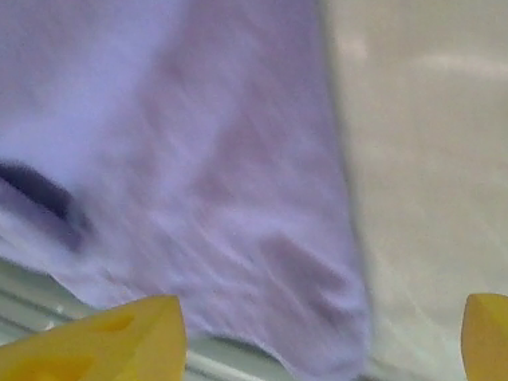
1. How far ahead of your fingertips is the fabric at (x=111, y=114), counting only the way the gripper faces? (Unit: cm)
I'd say 7.2 centimeters.
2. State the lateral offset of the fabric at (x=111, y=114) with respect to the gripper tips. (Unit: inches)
Approximately 2.4 inches left.
